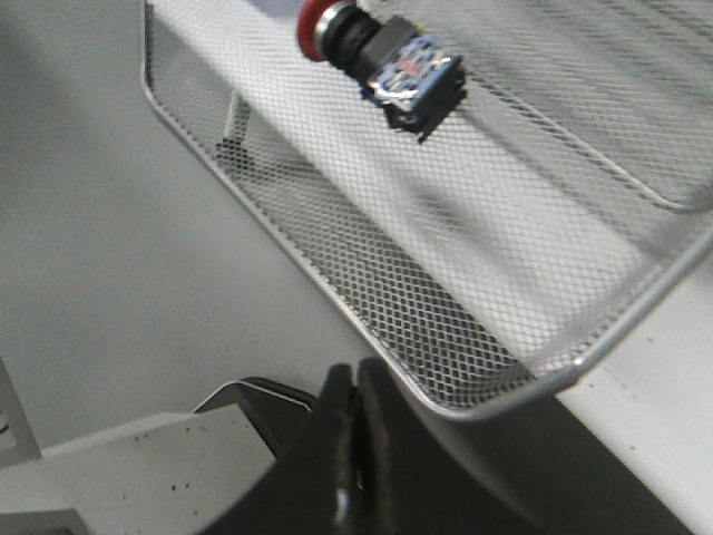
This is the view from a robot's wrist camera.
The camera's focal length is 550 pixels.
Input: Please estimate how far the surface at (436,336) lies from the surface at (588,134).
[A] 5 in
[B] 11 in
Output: A
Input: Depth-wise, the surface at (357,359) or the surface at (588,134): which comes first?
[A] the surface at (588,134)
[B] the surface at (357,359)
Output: A
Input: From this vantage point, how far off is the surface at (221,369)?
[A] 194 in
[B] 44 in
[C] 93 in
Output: B
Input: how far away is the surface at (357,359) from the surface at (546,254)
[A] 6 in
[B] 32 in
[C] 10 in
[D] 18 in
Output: B
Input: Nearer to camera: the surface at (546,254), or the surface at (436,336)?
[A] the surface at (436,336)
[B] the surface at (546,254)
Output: A
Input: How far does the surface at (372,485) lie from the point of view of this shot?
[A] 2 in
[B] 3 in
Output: B
